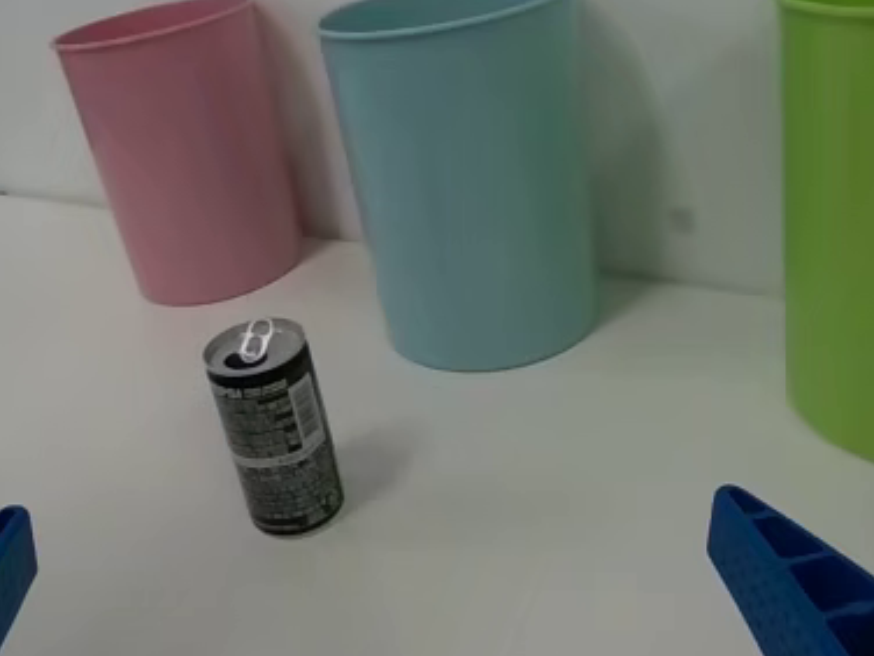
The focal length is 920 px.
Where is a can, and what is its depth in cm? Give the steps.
Pixel: (273, 429)
Opposite edges: (246, 322), (307, 534)
Apparent span = √((307 − 246)² + (534 − 322)²) = 221 px
True span ≈ 11.4 cm
Distance from the camera = focal length × true span ÷ apparent span = 920 × 11.4 ÷ 221 = 47.5 cm
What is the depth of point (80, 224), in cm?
100.6
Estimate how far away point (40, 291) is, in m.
0.85
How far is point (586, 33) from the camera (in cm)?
60.2
